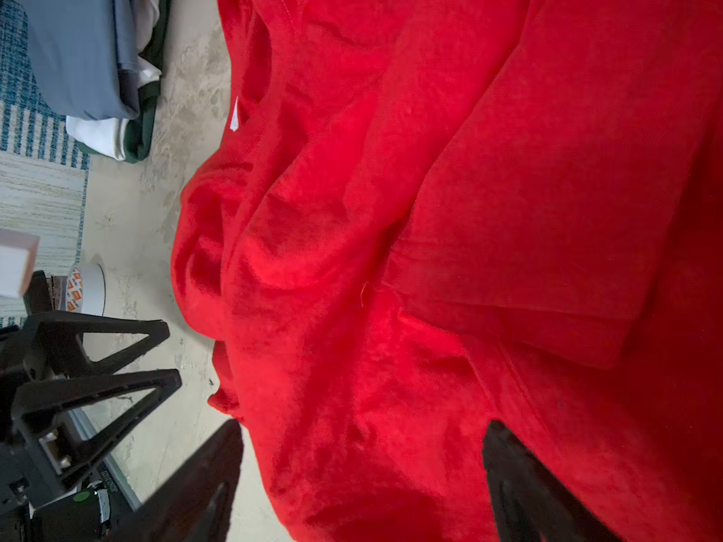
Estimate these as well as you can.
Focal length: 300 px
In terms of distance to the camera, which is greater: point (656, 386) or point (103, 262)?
point (103, 262)
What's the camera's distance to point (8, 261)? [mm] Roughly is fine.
178mm
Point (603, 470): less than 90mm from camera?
no
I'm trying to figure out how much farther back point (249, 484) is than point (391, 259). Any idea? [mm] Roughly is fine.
83mm
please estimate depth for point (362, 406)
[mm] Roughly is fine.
168mm
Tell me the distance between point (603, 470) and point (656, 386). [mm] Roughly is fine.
34mm
